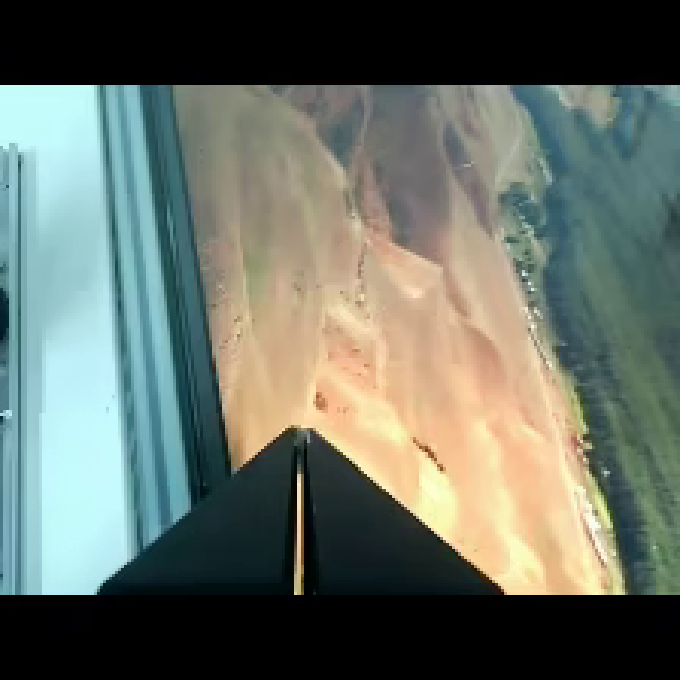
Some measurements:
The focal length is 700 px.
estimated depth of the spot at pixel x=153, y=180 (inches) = 24.9
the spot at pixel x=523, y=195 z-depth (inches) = 20.9
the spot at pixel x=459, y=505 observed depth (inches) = 16.5
